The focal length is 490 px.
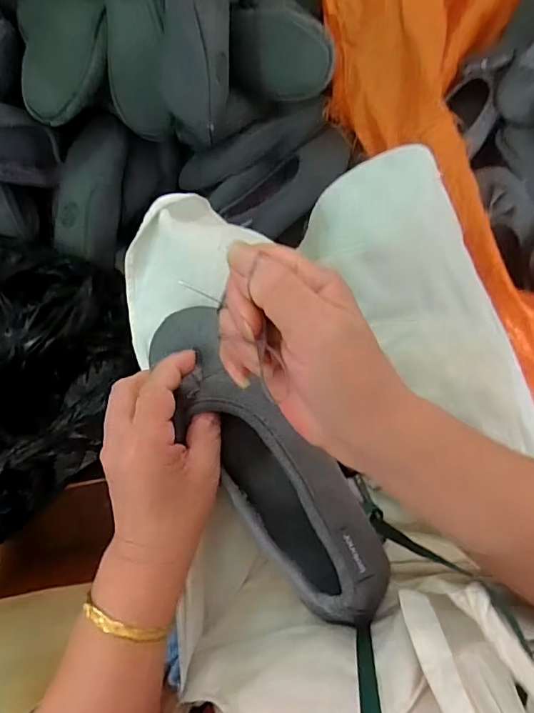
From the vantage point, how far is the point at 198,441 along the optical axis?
32.3 cm

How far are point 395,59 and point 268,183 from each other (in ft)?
0.730

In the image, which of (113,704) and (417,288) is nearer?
(113,704)

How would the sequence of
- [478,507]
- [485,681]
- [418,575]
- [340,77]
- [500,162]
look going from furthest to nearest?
[500,162] > [340,77] > [418,575] > [478,507] > [485,681]

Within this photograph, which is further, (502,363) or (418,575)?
(502,363)

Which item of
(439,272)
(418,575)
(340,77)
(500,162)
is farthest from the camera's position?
(500,162)

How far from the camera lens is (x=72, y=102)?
0.609 metres

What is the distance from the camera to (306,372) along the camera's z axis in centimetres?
22.2

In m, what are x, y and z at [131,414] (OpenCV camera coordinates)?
(-0.086, 0.037, 0.308)

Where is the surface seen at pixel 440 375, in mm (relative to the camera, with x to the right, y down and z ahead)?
(133, 14, 372)

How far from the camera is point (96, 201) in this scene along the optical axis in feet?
2.181

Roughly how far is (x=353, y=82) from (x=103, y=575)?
633 millimetres

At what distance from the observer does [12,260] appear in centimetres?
60.8

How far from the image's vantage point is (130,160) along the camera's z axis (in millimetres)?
711

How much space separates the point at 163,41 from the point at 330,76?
21.2 cm

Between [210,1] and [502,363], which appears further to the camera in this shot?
[210,1]

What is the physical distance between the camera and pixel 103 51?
60.2cm

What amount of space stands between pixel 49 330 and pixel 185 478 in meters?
0.389

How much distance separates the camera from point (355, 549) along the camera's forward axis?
29.4 cm

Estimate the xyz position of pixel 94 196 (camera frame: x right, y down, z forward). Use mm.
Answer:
(-236, -219, 665)

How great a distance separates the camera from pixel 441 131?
22.95 inches

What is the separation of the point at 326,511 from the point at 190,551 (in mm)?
92

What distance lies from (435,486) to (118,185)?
61.2cm
